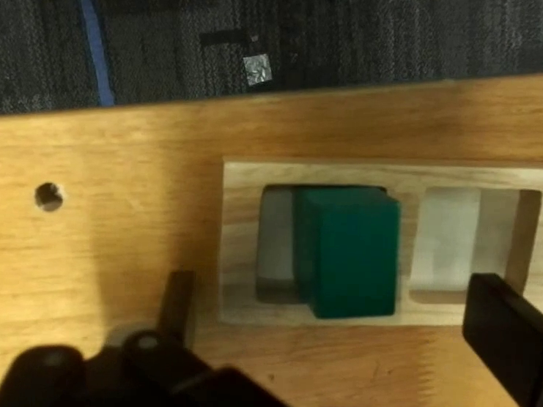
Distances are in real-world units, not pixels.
From the spot at pixel (377, 37) to the spot at pixel (493, 181) it is 933 mm.
The distance from the camera to the spot at pixel (493, 181) is 174 mm.
The spot at pixel (377, 233) has a depth from the camera of 145 mm.
Seen from the camera, the spot at pixel (377, 37) lies at a depth of 1046 mm.
